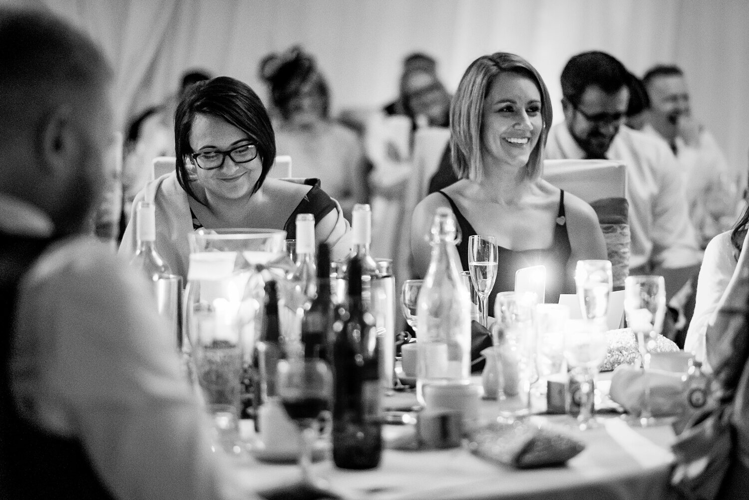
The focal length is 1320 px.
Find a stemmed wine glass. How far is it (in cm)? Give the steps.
Pixel: (645, 322)
Endpoints: (643, 276), (648, 424)
Span in the image = √((648 - 643)² + (424 - 276)²) = 148 px
Physical span ≈ 23.4 cm
Distance from the camera = focal length · physical span / span in the image = 1320 · 23.4 / 148 = 208.7 cm
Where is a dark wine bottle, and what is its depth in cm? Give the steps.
Pixel: (356, 381)
Endpoints: (353, 258), (358, 468)
Span in the image = √((358 - 353)² + (468 - 258)²) = 210 px
Physical span ≈ 28.0 cm
Distance from the camera = focal length · physical span / span in the image = 1320 · 28.0 / 210 = 176.0 cm
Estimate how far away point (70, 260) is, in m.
1.496
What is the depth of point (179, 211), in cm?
294.6
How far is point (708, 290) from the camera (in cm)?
259.9
